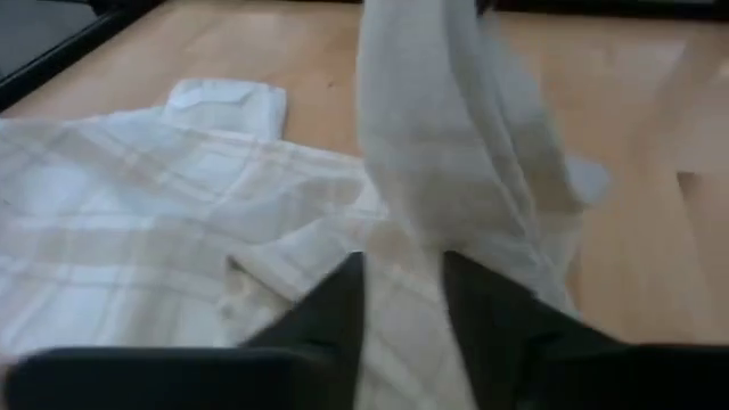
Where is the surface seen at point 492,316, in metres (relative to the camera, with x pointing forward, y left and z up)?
(0.070, -0.024, -0.020)

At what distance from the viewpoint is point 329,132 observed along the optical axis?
1.097ft

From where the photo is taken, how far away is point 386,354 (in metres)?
0.192

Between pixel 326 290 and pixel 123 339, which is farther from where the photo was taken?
pixel 123 339

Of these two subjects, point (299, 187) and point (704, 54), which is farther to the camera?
point (704, 54)

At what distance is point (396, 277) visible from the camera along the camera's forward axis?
0.735ft

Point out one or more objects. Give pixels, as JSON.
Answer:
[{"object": "towel", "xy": [404, 273]}]

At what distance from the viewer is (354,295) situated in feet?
0.265

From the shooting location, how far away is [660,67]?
372mm

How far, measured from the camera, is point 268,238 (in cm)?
25.3

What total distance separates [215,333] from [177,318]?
29 mm

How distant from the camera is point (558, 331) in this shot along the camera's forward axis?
6.1 cm

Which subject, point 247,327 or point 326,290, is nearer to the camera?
point 326,290

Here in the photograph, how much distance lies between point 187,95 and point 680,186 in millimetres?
449

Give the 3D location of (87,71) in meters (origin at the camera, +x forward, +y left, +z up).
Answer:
(0.439, 0.338, 0.166)

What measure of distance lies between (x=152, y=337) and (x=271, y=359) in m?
0.230

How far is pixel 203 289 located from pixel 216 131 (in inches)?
6.27

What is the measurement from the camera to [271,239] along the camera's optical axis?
0.251 metres
